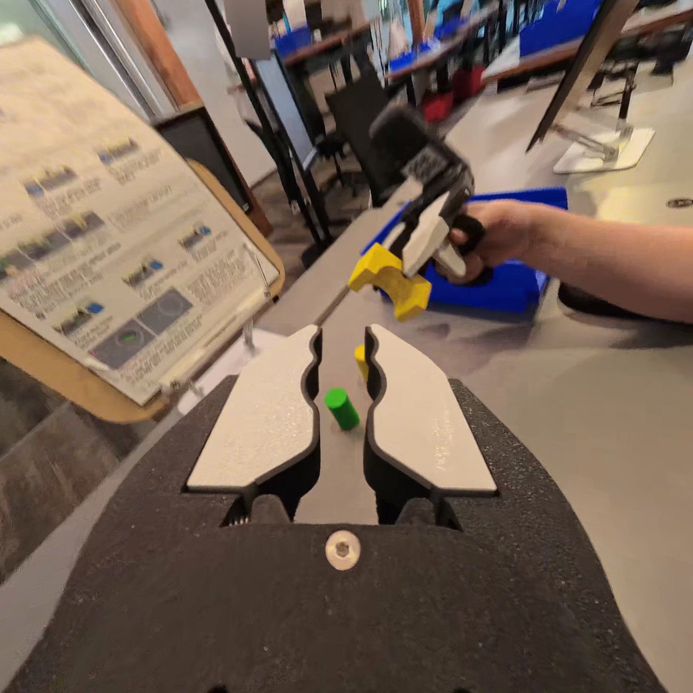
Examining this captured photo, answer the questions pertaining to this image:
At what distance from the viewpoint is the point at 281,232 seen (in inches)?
122.92

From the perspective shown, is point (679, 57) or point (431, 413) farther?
point (679, 57)

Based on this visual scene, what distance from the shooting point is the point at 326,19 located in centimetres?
228.8

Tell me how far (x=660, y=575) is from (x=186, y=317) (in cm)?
55.5

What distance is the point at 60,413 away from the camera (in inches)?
82.77

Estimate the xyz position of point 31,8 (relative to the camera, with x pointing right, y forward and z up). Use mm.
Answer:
(-2756, 2545, 2955)

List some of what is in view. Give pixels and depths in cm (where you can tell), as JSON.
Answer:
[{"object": "yellow arch block", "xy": [390, 285], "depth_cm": 24.3}, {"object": "green cylinder", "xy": [341, 408], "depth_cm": 37.8}, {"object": "wooden stand", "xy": [69, 384], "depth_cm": 33.0}, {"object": "yellow cylinder", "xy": [360, 360]}, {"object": "blue bin", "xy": [498, 289], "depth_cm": 43.8}]

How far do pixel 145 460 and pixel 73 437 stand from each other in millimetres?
2522

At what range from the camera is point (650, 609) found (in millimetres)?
225

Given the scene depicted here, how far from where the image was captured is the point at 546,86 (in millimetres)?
1286

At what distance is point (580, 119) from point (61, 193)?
4.447ft

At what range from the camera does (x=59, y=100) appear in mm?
364

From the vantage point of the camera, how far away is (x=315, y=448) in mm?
71

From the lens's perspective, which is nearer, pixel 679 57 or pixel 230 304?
pixel 230 304

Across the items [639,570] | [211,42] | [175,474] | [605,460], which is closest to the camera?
[175,474]

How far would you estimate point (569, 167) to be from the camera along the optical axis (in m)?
0.77

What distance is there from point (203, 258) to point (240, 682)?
46.8cm

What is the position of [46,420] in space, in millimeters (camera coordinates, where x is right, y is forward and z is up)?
(-2173, 2108, -538)
